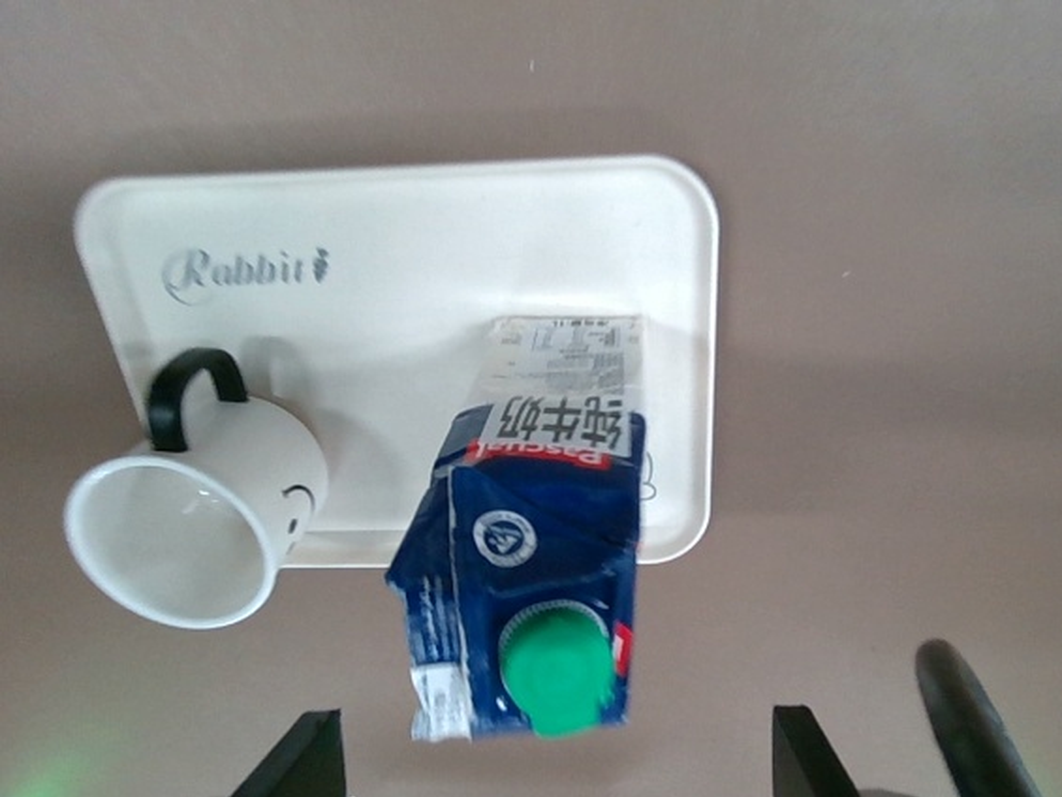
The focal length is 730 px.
Input: Moving the cup the greatest distance sideways to touch a side border, which border, left or right, would it touch?
(A) left
(B) right
Output: B
Input: In a list sorted by increasing x-coordinate, would an object exactly at the image centre come after or before the cup?
(A) after
(B) before
Output: A
Input: A puck slides from the tray at (352,286) horizontally toward the right border of the image. Will it go over the image's central vertical line?
(A) no
(B) yes
Output: B
